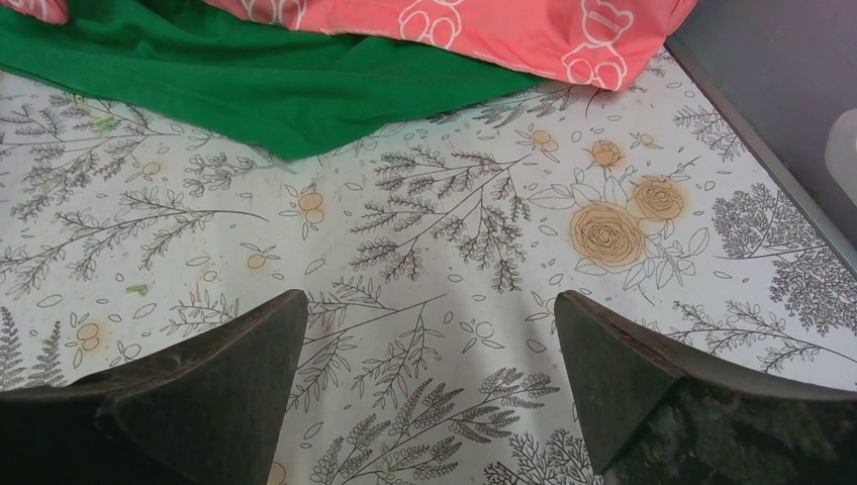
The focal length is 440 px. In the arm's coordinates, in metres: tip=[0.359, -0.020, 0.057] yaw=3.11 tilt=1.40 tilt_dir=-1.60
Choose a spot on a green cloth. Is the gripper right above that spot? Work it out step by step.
Green cloth: at (253, 85)
Spot straight below the gripper: (428, 349)
Error right in the image ≈ -0.097 m
Error up in the image ≈ 0.137 m
Image right, in the arm's axes = (cos(yaw), sin(yaw)) = (cos(3.11), sin(3.11)) = (-1.000, 0.032)
Image up, in the arm's axes = (-sin(yaw), cos(yaw)) = (-0.032, -1.000)
Move = error right × image right + error up × image up = -0.097 × (-1.000, 0.032) + 0.137 × (-0.032, -1.000) = (0.093, -0.140) m
Goal = tip + move = (0.359, -0.020) + (0.093, -0.140) = (0.452, -0.160) m
Distance to move = √(0.093² + (-0.140)²) = 0.168 m
Lined up (within 0.02 m)? 0.168 ≥ 0.02, so no
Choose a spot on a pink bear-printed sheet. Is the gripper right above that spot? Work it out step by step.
Pink bear-printed sheet: at (486, 24)
Spot straight below the gripper: (428, 349)
Error right in the image ≈ 0.034 m
Error up in the image ≈ 0.197 m
Image right, in the arm's axes = (cos(yaw), sin(yaw)) = (cos(3.11), sin(3.11)) = (-1.000, 0.032)
Image up, in the arm's axes = (-sin(yaw), cos(yaw)) = (-0.032, -1.000)
Move = error right × image right + error up × image up = 0.034 × (-1.000, 0.032) + 0.197 × (-0.032, -1.000) = (-0.040, -0.196) m
Goal = tip + move = (0.359, -0.020) + (-0.040, -0.196) = (0.319, -0.216) m
Distance to move = √((-0.040)² + (-0.196)²) = 0.200 m
Lined up (within 0.02 m)? 0.200 ≥ 0.02, so no
